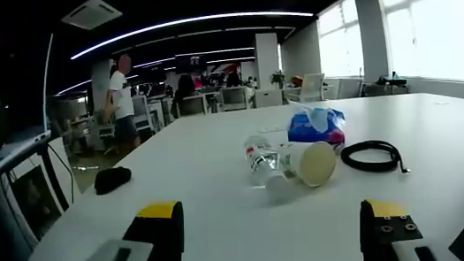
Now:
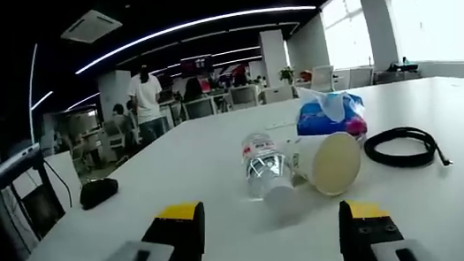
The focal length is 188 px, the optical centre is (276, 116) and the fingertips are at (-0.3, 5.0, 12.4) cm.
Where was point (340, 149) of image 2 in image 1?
[320, 154]
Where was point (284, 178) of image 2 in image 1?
[280, 171]
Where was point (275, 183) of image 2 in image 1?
[273, 174]
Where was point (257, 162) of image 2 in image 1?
[260, 159]
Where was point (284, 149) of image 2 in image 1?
[278, 151]
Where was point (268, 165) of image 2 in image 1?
[268, 162]
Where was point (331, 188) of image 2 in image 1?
[313, 181]
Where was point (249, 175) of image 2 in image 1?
[253, 168]
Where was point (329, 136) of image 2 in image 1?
[312, 144]
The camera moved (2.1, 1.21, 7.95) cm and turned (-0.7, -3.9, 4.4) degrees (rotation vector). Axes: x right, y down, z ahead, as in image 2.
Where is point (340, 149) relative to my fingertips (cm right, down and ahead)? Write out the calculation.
In image 1: (320, 154)
Lens distortion: small
With the camera's turn undone = (320, 154) rotated by (0.7, 3.9, -4.4) degrees = (336, 148)
Disparity in x = 336 - 340 = -4 px, too small to triangulate
Estimated depth ≈ 19.5 cm
Right of the camera ≈ 7.1 cm
Down from the camera ≈ 3.6 cm
Offset = (right, down, depth) - fingertips = (7.1, 3.6, 19.5) - (-0.3, 5.0, 12.4) = (7.4, -1.4, 7.1) cm
Between the fingers? no
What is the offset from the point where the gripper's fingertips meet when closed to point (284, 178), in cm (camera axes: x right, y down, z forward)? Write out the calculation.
In image 1: (280, 171)
Lens distortion: small
With the camera's turn undone = (280, 171) rotated by (0.7, 3.9, -4.4) degrees = (297, 168)
Disparity in x = 297 - 284 = 13 px
Pixels from centre = 297 - 276 = 21 px
Depth = (focal length · move right - pixels from centre · move ahead) / disparity = (188 · 2.1 - 21 · 7.95) / 13 = (394.8 - 166.95) / 13 = 227.85 / 13 = 17.5 cm
Right of the camera ≈ 0.8 cm
Down from the camera ≈ 6.0 cm
Offset = (right, down, depth) - fingertips = (0.8, 6.0, 17.5) - (-0.3, 5.0, 12.4) = (1.1, 1.0, 5.1) cm
Between the fingers? no
